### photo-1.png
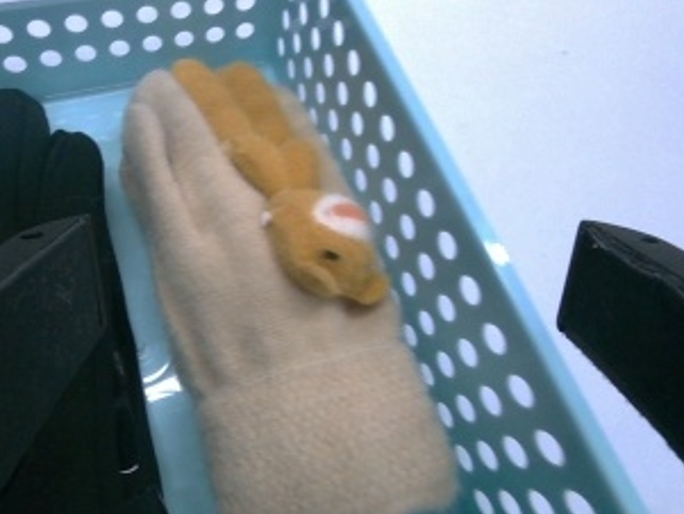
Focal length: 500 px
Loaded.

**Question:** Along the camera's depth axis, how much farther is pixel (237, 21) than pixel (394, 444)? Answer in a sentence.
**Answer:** The gap is 80 millimeters.

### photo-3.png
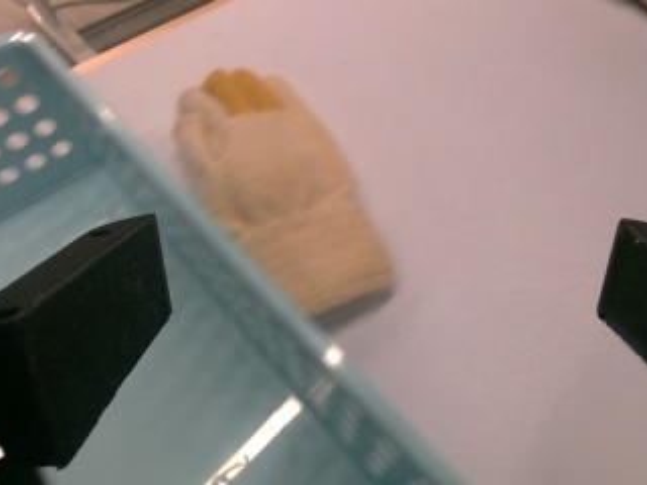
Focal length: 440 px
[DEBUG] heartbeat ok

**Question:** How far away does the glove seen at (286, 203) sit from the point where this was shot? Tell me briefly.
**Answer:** Somewhere near 231 millimeters.

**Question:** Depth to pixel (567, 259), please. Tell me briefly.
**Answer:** 238 millimeters.

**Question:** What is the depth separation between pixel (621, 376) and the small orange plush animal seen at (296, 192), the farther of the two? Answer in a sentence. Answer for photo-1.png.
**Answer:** The small orange plush animal seen at (296, 192) sits 79 millimeters further back.

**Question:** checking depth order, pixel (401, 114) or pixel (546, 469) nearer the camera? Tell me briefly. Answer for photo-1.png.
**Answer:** Closer: pixel (546, 469)

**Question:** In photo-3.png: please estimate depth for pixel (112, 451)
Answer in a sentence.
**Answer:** Pixel (112, 451) sits about 193 millimeters away.

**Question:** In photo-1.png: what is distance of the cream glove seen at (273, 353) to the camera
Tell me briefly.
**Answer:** Around 147 millimeters.

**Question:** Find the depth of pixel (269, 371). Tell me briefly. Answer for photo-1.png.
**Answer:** Approximately 146 millimeters.

